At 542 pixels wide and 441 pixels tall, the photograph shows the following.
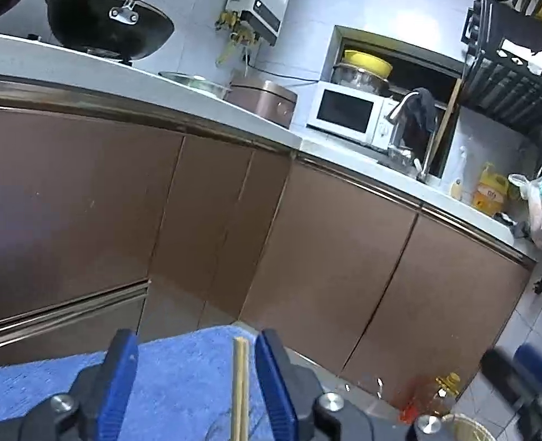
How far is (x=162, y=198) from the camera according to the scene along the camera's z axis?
0.600 m

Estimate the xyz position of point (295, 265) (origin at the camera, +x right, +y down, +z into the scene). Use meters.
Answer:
(0.085, 0.153, 1.169)

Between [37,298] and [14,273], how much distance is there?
0.218 ft

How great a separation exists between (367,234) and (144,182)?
2.452 feet

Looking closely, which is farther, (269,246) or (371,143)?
(371,143)

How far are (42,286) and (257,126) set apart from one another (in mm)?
588

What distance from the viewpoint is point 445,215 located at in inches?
37.85

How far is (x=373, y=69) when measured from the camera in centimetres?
153.8

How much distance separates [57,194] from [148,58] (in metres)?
0.910

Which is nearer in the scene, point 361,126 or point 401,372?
point 401,372

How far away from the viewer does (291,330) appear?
119.4 cm

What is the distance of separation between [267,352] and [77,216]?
0.428 metres

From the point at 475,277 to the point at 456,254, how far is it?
3.87 inches

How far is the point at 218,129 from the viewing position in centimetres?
67.8

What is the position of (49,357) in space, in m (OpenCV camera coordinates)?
(-0.363, 0.229, 0.447)

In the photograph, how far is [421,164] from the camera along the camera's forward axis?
1397 mm

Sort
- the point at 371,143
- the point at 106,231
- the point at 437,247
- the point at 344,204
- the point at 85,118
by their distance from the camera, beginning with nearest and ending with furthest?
the point at 85,118 → the point at 106,231 → the point at 437,247 → the point at 344,204 → the point at 371,143

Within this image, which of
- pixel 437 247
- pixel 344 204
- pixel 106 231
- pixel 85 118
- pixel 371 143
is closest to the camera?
pixel 85 118

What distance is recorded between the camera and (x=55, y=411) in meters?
0.061

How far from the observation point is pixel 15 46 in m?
0.248

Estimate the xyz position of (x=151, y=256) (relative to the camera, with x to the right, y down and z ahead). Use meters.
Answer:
(-0.232, 0.070, 0.633)

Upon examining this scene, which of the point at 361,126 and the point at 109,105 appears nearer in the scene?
the point at 109,105

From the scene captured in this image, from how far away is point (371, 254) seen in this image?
1.063 meters
